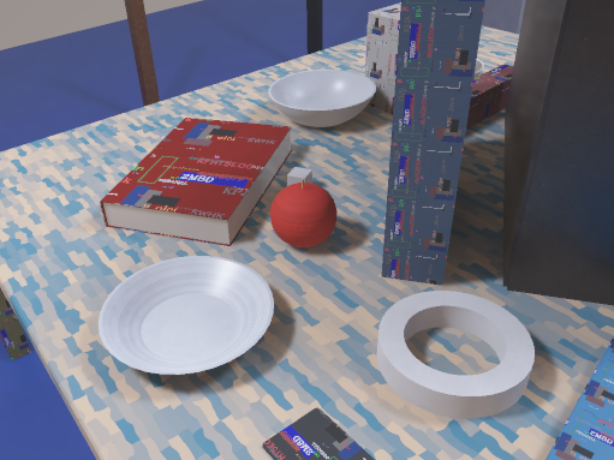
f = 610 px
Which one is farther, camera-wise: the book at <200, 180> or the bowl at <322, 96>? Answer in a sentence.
Ranking the book at <200, 180> and the bowl at <322, 96> by depth, the farther comes out as the bowl.
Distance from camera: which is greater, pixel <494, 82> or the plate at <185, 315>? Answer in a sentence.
In terms of distance to the camera, between pixel <494, 82> and the plate at <185, 315> the larger belongs to pixel <494, 82>.
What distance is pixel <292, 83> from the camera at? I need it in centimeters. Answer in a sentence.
As far as I can tell, pixel <292, 83> is 91.4 cm from the camera.
